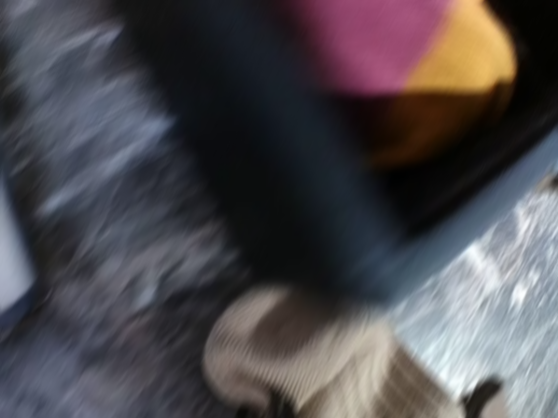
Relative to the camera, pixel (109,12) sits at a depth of eleven centimetres.
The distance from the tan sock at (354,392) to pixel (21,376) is ten centimetres.
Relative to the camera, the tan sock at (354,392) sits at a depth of ten centimetres.
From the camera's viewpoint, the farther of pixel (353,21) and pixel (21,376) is pixel (21,376).
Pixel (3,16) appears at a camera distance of ten centimetres.
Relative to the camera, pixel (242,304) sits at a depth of ten centimetres.
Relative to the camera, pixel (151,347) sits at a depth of ten centimetres.
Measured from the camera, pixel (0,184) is eight centimetres away.
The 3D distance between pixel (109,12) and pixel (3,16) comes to four centimetres.
